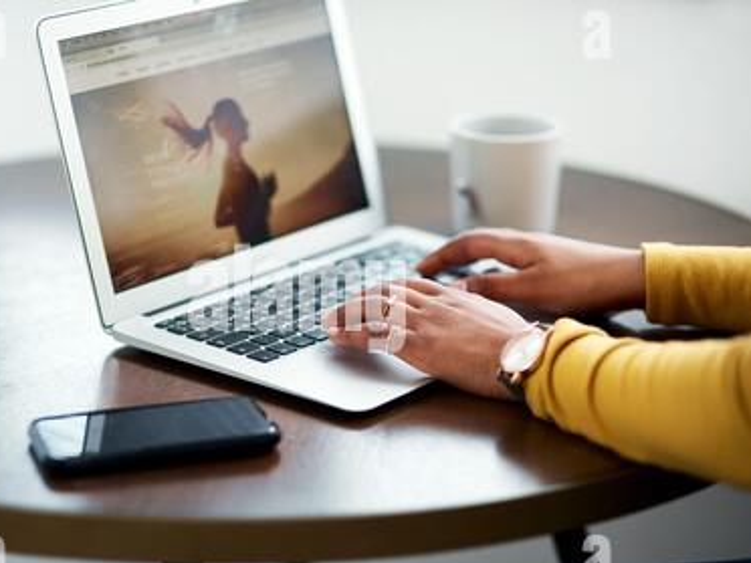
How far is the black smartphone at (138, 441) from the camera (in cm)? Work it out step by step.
Edges: (29, 452), (277, 424)
Real size across the line of sight ≈ 17.6 cm
Size in the image = sqrt((277 - 29)^2 + (452 - 424)^2) = 250 px
Focal length ≈ 2140 px
Distance from the camera = focal length * real size / size in the image = 2140 * 17.6 / 250 = 150.7 cm
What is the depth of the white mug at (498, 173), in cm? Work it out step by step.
Edges: (504, 114), (504, 227)
Real size across the line of sight ≈ 10.1 cm
Size in the image = 227 - 114 = 113 px
Distance from the camera = focal length * real size / size in the image = 2140 * 10.1 / 113 = 191.3 cm
